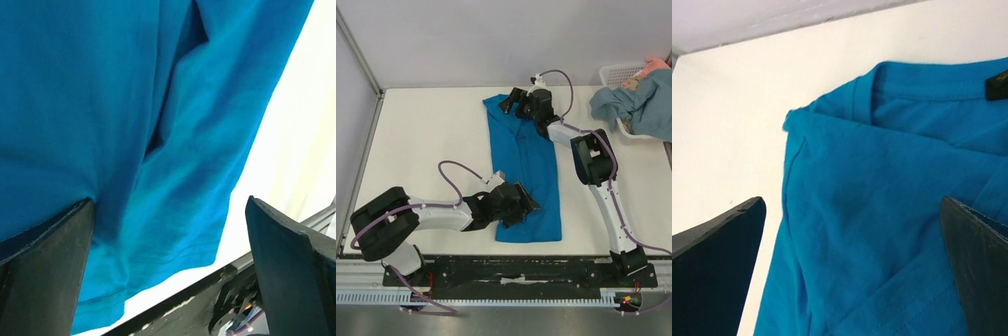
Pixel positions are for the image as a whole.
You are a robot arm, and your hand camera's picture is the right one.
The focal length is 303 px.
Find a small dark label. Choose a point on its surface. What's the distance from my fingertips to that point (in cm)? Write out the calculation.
Where the fingertips would meet: pixel (852, 204), depth ≈ 14.9 cm
Small dark label: pixel (1005, 82), depth ≈ 15.3 cm
Ahead = object depth − fingertip depth = 15.3 − 14.9 = 0.4 cm
Right of the fingertips ≈ 7.8 cm
Down from the fingertips ≈ -6.1 cm
Straight-line distance = √(ahead² + right² + down²) = √(0.4² + 7.8² + (-6.1)²) = 9.9 cm
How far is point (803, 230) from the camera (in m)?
0.203
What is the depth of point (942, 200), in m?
0.147
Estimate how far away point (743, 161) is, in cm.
29.9
